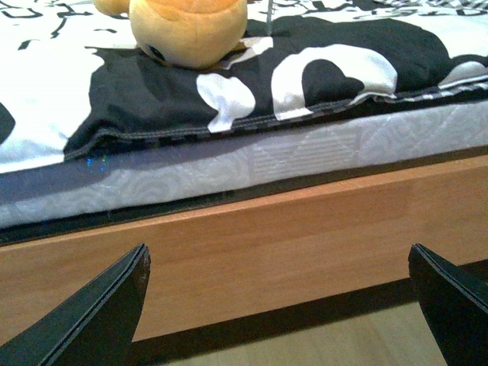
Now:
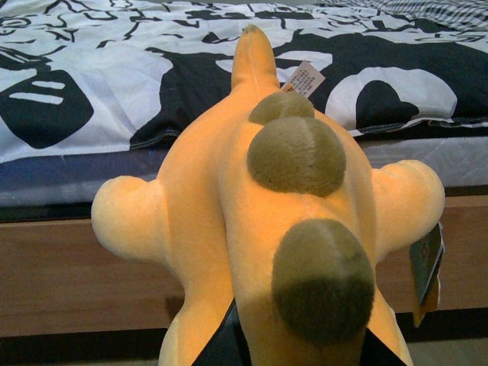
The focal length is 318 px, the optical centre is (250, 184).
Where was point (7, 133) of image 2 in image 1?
out of view
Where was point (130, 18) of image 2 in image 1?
[58, 14]
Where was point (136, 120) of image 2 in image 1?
[66, 127]
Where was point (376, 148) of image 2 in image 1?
[326, 130]
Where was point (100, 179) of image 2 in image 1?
[37, 196]
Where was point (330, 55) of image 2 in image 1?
[270, 38]
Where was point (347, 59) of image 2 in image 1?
[288, 41]
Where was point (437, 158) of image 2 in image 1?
[385, 134]
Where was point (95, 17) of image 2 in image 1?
[16, 16]
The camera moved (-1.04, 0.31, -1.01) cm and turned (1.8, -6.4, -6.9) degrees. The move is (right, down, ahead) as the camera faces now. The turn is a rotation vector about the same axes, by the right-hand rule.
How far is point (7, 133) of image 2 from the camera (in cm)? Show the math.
In image 1: out of view, so can't triangulate
Estimated depth ≈ 25.4 cm
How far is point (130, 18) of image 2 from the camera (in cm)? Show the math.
In image 1: (58, 14)
Lens distortion: small
Corrected for the turn = (58, 14) rotated by (-1.8, 6.4, 6.9) degrees = (125, 17)
Disparity in x = 125 - 130 = -5 px, too small to triangulate
Estimated depth ≈ 77.8 cm
